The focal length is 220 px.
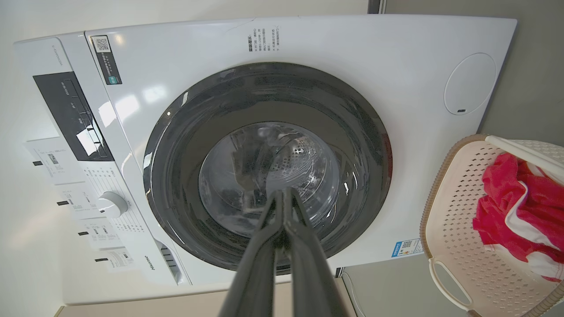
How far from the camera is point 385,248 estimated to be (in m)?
0.598

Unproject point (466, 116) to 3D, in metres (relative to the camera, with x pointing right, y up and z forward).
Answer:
(0.347, 0.079, 0.394)

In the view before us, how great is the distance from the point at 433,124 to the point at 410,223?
0.276m

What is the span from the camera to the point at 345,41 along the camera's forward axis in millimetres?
318

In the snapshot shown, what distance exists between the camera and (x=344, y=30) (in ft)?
1.021

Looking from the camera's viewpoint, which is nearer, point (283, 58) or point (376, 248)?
point (283, 58)

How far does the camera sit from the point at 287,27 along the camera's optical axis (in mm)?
305

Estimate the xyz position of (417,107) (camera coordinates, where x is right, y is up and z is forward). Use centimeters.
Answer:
(23.9, 8.9, 37.7)

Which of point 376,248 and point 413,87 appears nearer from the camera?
point 413,87

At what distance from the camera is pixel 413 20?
30.9 cm

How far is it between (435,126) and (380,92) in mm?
142

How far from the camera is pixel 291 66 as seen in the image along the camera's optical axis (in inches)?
12.50

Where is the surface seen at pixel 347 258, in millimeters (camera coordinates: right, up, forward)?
(183, -279, 596)

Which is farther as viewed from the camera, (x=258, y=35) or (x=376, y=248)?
(x=376, y=248)

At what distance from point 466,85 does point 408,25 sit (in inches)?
6.25

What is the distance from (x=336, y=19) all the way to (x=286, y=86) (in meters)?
0.116

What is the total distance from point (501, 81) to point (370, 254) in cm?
49.4

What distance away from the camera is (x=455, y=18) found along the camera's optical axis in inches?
12.21

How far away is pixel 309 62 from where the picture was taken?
32.8cm

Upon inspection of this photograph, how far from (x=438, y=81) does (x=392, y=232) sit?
38.5 centimetres

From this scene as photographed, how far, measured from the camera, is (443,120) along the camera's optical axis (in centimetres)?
39.6
